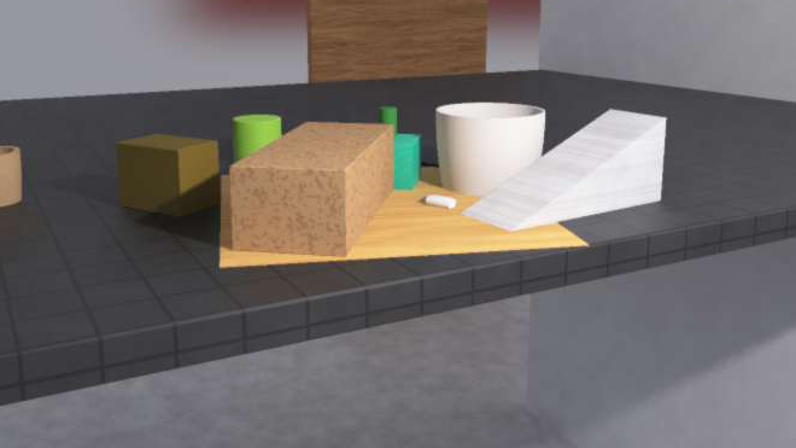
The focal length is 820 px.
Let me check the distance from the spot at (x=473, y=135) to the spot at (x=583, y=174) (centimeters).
10.8
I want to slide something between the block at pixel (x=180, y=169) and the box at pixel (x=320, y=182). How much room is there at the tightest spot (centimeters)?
5.8
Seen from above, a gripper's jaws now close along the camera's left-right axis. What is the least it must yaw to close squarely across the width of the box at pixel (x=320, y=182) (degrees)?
9
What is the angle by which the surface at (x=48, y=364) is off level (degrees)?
90
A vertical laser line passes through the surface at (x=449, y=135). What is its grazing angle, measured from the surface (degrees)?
3
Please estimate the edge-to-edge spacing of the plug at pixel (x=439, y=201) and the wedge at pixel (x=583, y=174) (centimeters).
1.6
